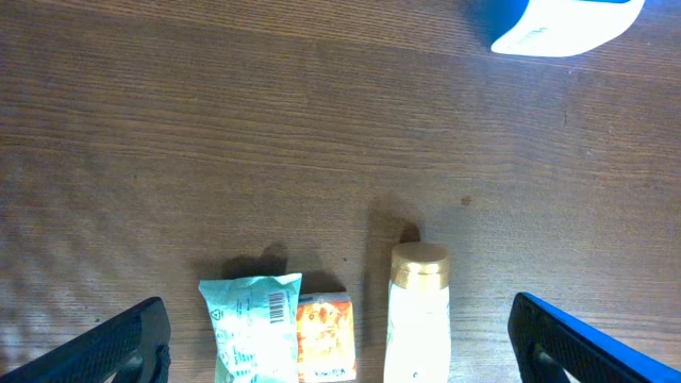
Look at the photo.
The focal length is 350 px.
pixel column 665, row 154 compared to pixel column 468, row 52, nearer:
pixel column 468, row 52
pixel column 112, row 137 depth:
268 mm
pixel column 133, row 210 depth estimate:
278 mm
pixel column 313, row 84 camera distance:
284 mm
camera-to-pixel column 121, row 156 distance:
271 mm
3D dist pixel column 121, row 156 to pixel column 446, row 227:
282 mm
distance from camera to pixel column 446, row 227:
321 mm
